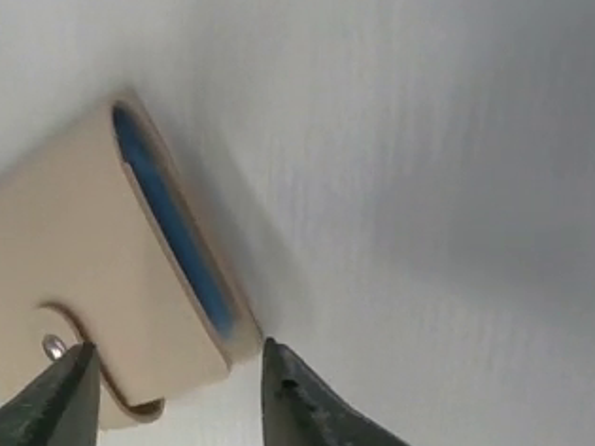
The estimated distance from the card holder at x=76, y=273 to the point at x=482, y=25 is 11.7 cm.
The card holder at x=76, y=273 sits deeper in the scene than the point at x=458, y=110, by 4.0 cm.
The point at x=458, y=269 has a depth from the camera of 16.6 cm.
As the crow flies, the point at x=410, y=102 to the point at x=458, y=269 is 3.7 cm.
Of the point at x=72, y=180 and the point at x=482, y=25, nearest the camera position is the point at x=482, y=25.
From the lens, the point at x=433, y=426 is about 18.1 cm away.
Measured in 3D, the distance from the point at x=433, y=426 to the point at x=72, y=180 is 10.9 cm.
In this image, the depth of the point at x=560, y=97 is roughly 14.6 cm.
